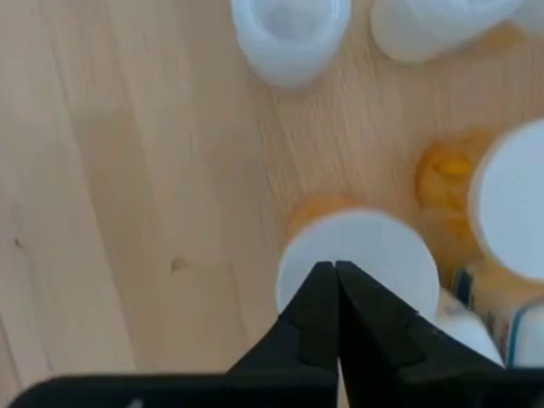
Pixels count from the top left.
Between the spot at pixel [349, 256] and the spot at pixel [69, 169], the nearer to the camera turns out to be the spot at pixel [349, 256].
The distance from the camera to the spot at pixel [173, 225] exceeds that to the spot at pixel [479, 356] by 267mm.
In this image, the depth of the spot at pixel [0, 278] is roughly 339mm.
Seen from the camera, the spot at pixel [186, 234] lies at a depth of 328mm.
